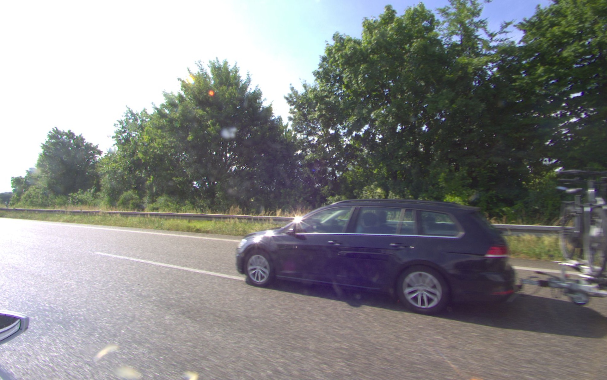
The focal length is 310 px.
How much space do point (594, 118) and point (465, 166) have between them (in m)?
3.92

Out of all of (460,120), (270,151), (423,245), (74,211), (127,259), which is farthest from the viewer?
(74,211)

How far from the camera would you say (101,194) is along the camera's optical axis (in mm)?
29541

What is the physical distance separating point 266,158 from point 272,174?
93cm

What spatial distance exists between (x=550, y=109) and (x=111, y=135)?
1148 inches

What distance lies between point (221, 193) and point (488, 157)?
1342 centimetres

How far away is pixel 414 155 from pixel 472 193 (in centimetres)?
712

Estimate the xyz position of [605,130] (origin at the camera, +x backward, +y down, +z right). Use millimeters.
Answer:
(-10021, -2011, 9739)

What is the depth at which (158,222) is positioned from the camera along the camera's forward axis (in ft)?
54.1

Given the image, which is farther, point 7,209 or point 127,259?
point 7,209

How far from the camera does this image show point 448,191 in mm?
11902

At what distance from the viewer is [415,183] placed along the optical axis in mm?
13218

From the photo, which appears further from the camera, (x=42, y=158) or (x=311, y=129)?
(x=42, y=158)

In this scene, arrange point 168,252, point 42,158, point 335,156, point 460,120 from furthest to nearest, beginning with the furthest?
point 42,158
point 335,156
point 460,120
point 168,252

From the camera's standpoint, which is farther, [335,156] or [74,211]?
[74,211]

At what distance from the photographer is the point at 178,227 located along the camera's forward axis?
15.0 metres

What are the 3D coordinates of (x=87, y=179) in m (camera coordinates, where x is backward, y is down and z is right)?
(-32.71, -1.69, -22.81)

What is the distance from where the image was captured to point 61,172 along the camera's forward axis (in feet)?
109

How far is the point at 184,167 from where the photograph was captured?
2386 centimetres

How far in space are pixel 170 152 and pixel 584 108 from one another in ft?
73.6

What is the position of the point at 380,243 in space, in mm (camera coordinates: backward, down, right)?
(-4203, 622, 1041)

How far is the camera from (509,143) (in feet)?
36.5

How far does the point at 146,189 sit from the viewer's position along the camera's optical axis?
25882mm
